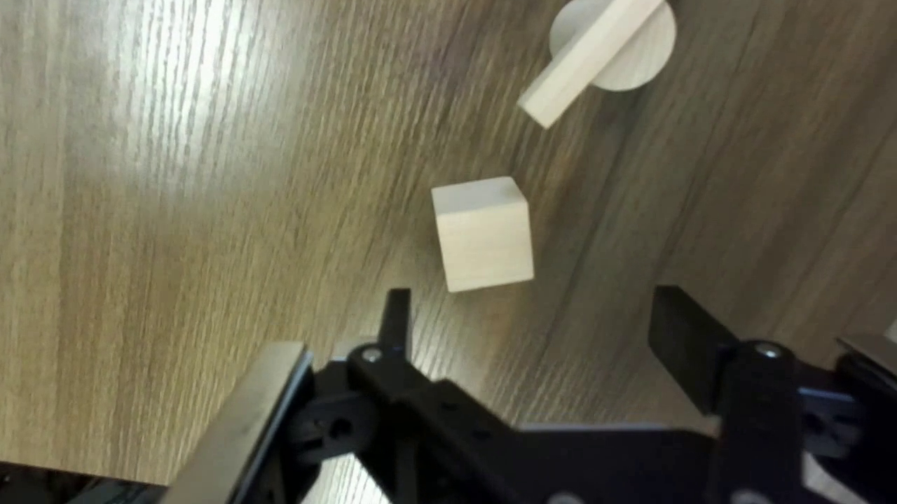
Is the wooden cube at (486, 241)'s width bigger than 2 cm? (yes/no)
yes
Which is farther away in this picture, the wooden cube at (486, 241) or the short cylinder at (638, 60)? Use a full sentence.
Checking the wooden cube at (486, 241) against the short cylinder at (638, 60), the farther from the camera turns out to be the wooden cube.
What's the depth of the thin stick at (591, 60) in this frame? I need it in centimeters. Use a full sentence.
The thin stick at (591, 60) appears at a camera distance of 13.7 cm.
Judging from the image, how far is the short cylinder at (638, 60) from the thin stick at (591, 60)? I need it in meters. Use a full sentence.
The direct distance between the short cylinder at (638, 60) and the thin stick at (591, 60) works out to 0.018 m.
